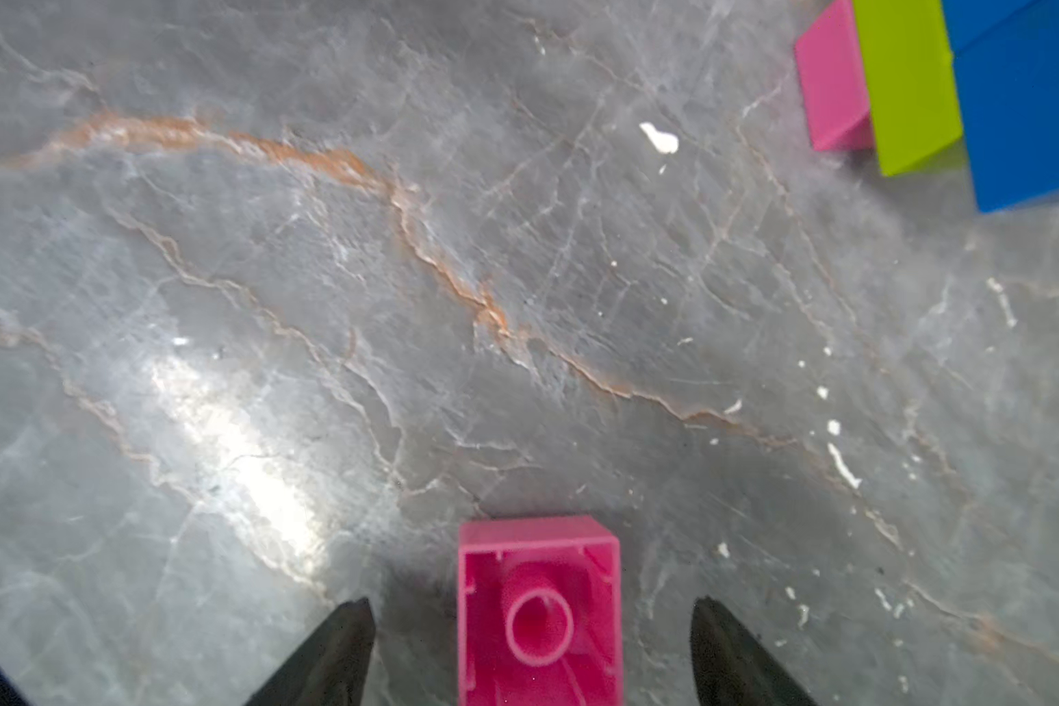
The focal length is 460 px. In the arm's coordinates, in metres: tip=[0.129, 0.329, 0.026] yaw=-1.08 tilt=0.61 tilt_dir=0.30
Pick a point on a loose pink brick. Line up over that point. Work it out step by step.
Loose pink brick: pixel (541, 626)
Where the gripper would land: (536, 625)
Offset right in the image ≈ 0.000 m
Offset up in the image ≈ 0.000 m
Image right, in the arm's axes = (cos(yaw), sin(yaw)) = (cos(-1.08), sin(-1.08)) = (0.471, -0.882)
Image up, in the arm's axes = (-sin(yaw), cos(yaw)) = (0.882, 0.471)
Move = offset right × image right + offset up × image up = 0.000 × (0.471, -0.882) + 0.000 × (0.882, 0.471) = (0.000, 0.000) m
Target = tip + move = (0.129, 0.329) + (0.000, 0.000) = (0.129, 0.329) m
Length of the move = √(0.000² + 0.000²) = 0.000 m
Lined up to begin with (within 0.02 m)? 0.000 < 0.02, so yes
